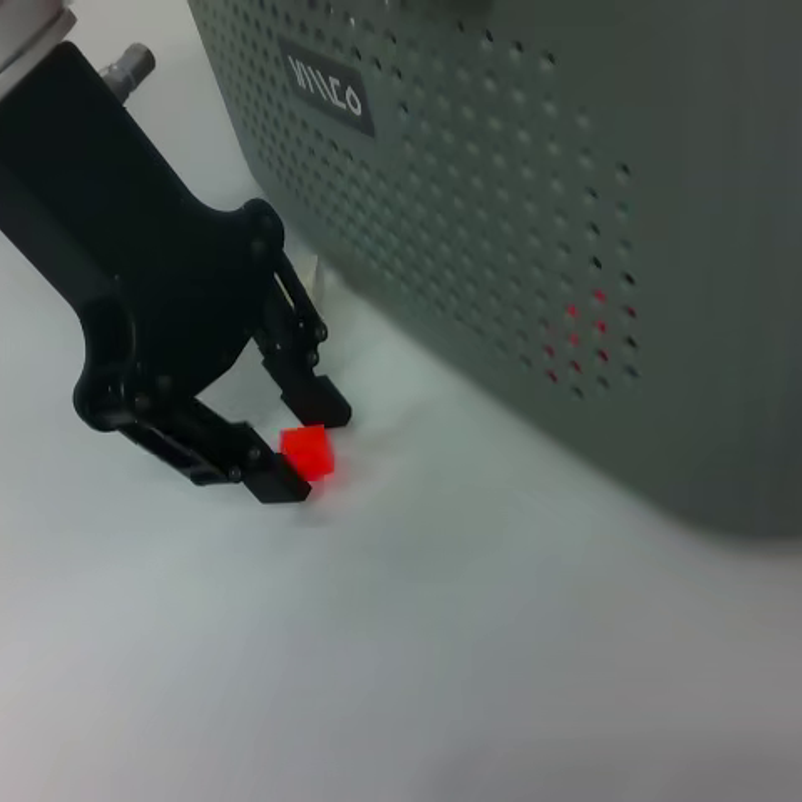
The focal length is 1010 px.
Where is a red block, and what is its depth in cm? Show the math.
Location: (308, 451)
Endpoints: (299, 428), (317, 482)
Size in pixels = sqrt((317 - 299)**2 + (482 - 428)**2) = 57 px
Actual size ~ 2.0 cm
Distance from the camera = focal length * actual size / size in pixels = 1010 * 2.0 / 57 = 35.4 cm
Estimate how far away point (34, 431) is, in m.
0.406
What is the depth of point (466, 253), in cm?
30.2
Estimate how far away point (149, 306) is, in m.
0.270
